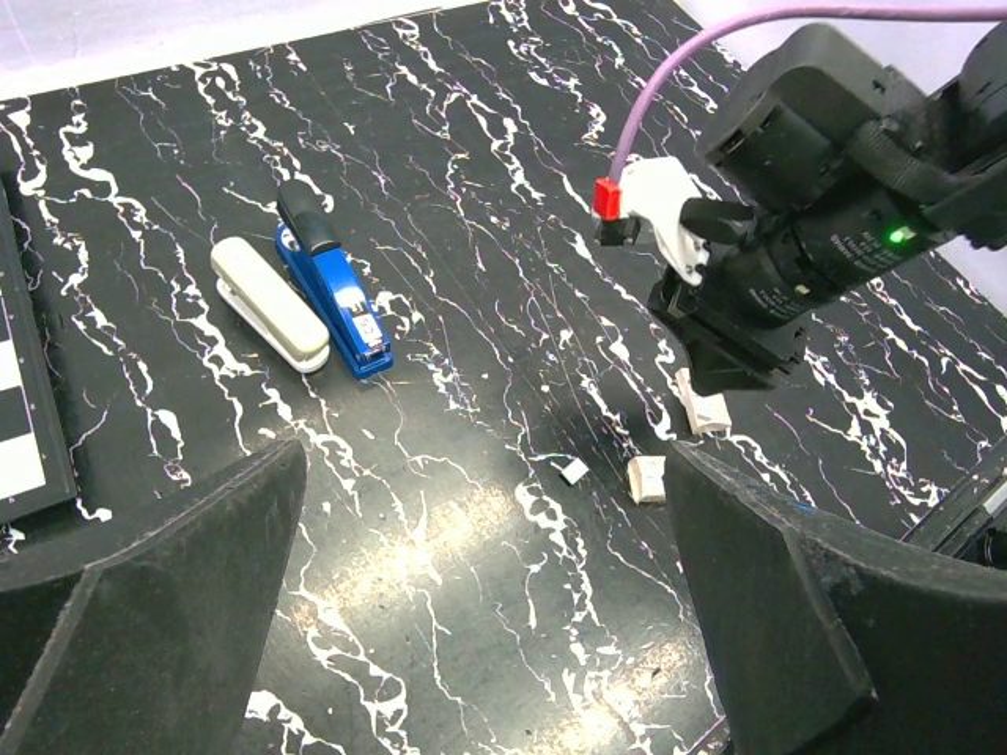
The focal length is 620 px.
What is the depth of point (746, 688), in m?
0.104
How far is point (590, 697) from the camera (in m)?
0.394
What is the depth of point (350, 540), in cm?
40.8
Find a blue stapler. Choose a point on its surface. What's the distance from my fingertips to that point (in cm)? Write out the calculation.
Where the fingertips would meet: pixel (484, 457), depth: about 14.9 cm
Blue stapler: pixel (309, 247), depth: about 44.6 cm
Ahead = object depth - fingertip depth = 44.6 - 14.9 = 29.7 cm
Right of the fingertips: about -13.1 cm
Down from the fingertips: about -11.6 cm
Straight-line distance = sqrt(ahead^2 + right^2 + down^2) = sqrt(29.7^2 + (-13.1)^2 + (-11.6)^2) = 34.5 cm
